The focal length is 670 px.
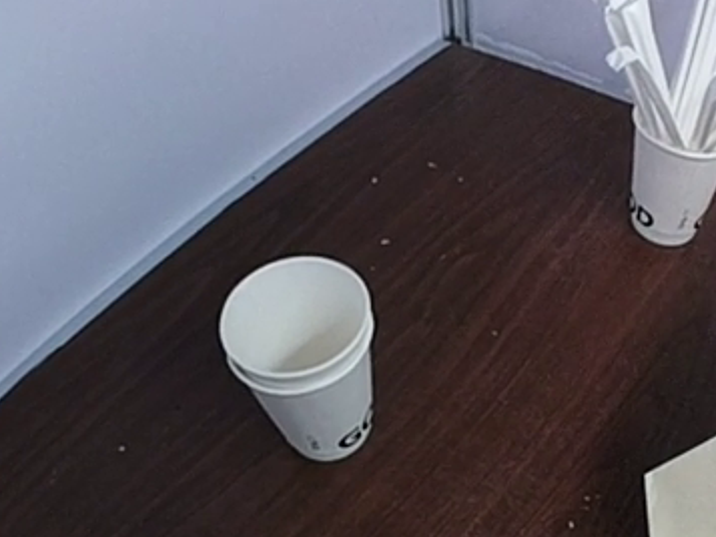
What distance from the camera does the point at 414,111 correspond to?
28.61 inches

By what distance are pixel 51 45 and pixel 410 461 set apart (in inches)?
16.45

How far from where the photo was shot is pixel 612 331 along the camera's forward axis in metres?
0.495

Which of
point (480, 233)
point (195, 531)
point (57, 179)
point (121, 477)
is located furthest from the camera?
point (480, 233)

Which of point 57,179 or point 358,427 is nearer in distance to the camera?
point 358,427

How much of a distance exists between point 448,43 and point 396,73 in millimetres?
130

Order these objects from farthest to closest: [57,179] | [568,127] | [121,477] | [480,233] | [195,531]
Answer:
[568,127]
[480,233]
[57,179]
[121,477]
[195,531]

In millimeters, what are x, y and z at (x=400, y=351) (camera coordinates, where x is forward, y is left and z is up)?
(509, -32, -63)

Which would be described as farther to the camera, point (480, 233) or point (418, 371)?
point (480, 233)

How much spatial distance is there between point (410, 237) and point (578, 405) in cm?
21.5

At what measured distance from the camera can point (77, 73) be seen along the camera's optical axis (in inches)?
19.95

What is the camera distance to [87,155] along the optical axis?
21.48 inches

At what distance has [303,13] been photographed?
66.8 cm

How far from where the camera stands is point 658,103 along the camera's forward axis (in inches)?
17.30

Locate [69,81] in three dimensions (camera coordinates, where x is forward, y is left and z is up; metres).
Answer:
(0.504, 0.233, 0.157)

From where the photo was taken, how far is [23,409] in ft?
1.704

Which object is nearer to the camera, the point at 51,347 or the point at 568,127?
the point at 51,347

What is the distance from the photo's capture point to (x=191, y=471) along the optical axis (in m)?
0.460

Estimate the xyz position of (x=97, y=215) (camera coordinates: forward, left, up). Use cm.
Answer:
(57.8, 23.4, 5.1)

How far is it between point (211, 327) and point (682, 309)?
15.24 inches

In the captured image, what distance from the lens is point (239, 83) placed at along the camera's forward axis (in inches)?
25.31

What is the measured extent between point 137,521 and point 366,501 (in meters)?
0.164

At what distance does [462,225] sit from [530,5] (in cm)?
35.8
